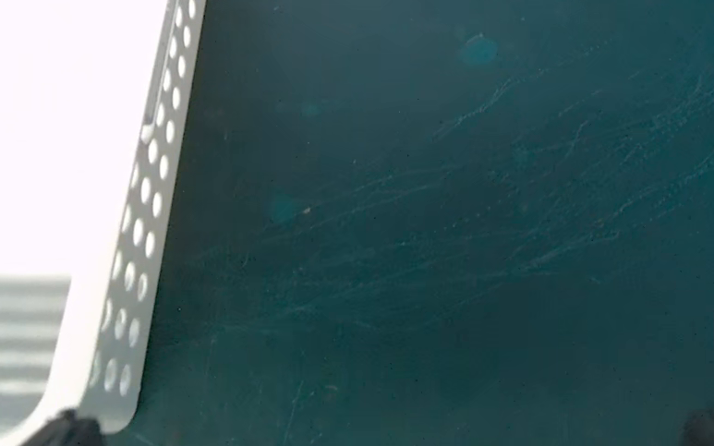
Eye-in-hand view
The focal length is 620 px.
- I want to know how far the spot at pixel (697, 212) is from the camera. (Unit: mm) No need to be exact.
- The z-distance from the camera to the spot at pixel (697, 212) is 280mm.
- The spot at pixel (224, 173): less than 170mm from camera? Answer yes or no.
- No.
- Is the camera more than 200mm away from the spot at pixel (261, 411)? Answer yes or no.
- Yes.
